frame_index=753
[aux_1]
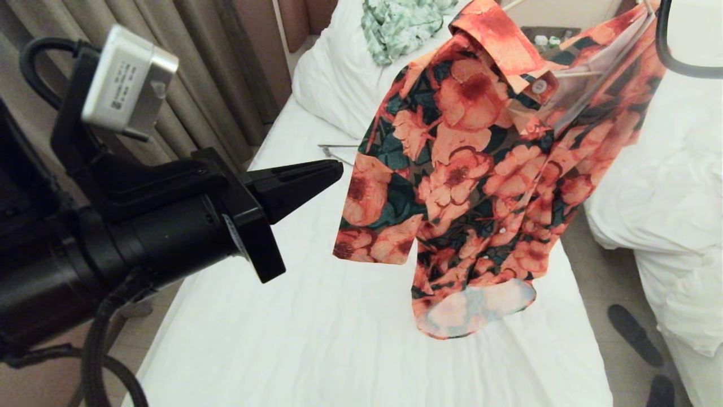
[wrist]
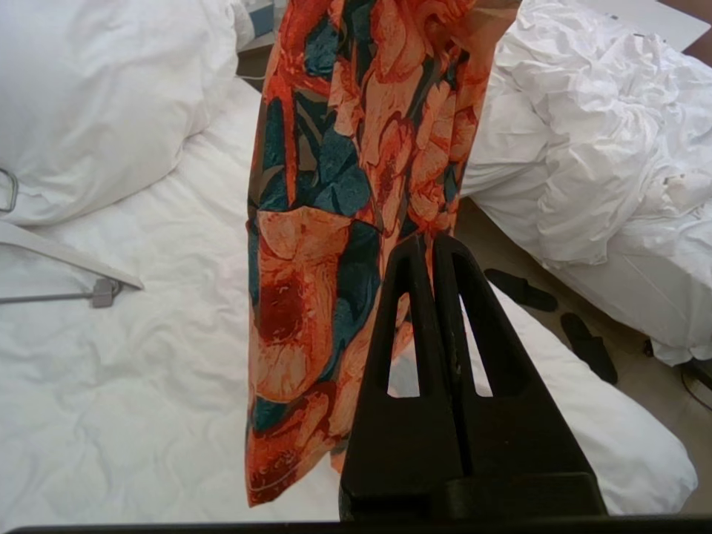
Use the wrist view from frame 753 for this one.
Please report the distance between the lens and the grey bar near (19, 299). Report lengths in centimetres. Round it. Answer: around 79 centimeters
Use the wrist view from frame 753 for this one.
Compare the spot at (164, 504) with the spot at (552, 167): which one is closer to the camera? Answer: the spot at (164, 504)
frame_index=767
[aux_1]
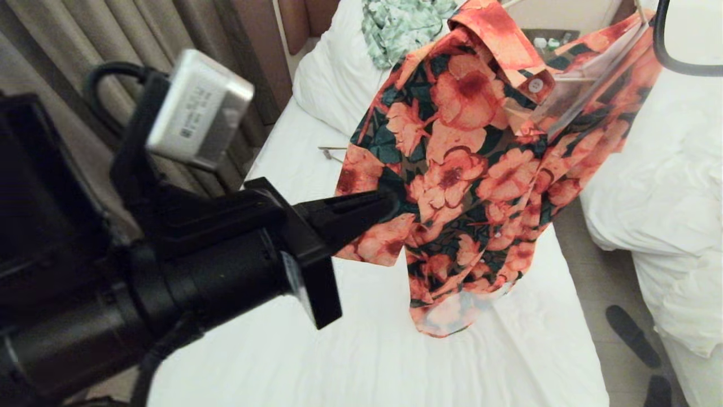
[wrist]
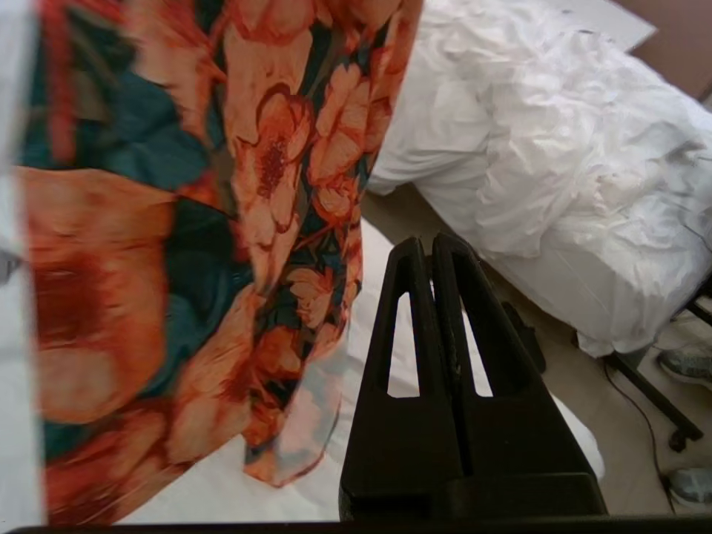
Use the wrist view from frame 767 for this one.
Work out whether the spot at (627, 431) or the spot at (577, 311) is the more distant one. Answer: the spot at (627, 431)
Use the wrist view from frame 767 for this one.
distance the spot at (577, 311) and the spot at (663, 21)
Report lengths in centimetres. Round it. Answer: around 185 centimeters
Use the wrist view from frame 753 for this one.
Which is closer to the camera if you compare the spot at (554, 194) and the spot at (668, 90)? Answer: the spot at (554, 194)
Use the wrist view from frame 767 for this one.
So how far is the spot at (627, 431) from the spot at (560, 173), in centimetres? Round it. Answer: around 92 centimeters
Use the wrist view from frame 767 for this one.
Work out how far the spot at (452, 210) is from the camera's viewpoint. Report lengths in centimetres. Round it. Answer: around 142 centimeters
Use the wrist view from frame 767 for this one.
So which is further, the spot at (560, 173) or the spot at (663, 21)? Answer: the spot at (663, 21)
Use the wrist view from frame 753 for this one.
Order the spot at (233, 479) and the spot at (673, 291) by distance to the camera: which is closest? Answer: the spot at (233, 479)
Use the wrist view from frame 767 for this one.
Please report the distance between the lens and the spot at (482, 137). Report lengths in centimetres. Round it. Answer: around 125 centimeters
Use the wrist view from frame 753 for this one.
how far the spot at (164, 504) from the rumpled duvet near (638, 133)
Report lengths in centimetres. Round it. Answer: around 128 centimeters
